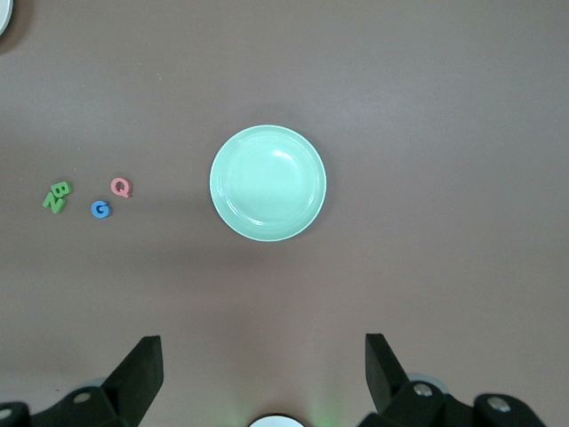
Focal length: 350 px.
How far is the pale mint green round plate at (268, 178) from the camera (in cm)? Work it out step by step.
Real size ≈ 19.6 cm
Edges: (268, 125), (268, 240)
Size in the image = 240 - 125 = 115 px
Depth = focal length × real size / size in the image = 350 × 19.6 / 115 = 59.7 cm
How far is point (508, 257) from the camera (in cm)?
61.5
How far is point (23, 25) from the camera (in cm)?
57.5
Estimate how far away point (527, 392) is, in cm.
66.5
